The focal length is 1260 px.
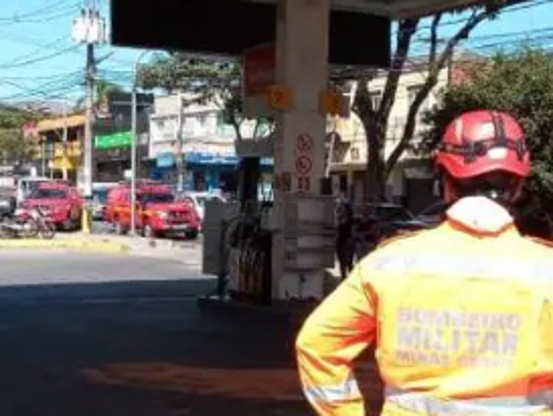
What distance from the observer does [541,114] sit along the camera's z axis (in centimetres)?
3425

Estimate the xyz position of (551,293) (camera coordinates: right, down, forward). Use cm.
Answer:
(69, 21, 314)

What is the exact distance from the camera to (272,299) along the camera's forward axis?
17643mm

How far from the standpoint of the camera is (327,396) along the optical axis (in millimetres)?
3341

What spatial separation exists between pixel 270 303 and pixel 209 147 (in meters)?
52.5

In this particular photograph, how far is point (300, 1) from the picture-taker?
1713 centimetres

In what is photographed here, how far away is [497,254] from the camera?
3.17 metres

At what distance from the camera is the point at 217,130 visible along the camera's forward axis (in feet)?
230

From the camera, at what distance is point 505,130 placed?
11.0ft

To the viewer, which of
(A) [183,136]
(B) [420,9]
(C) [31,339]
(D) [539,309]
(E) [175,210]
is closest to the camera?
(D) [539,309]

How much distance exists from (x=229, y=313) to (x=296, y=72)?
3.45 m

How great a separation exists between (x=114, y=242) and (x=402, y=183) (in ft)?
48.0

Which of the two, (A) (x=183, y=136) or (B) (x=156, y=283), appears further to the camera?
(A) (x=183, y=136)

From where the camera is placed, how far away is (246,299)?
18.2 metres

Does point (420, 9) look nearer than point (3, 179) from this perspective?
Yes

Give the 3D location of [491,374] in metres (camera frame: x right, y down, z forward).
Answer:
(0.53, 0.41, 3.11)

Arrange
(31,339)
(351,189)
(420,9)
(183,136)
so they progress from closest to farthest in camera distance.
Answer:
(31,339) < (420,9) < (351,189) < (183,136)

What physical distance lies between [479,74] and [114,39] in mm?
18919

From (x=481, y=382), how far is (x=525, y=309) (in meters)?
0.21

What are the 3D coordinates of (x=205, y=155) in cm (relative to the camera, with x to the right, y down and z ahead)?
(-384, -281, 6886)

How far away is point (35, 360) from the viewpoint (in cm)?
1256

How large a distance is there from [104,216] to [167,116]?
77.6 ft
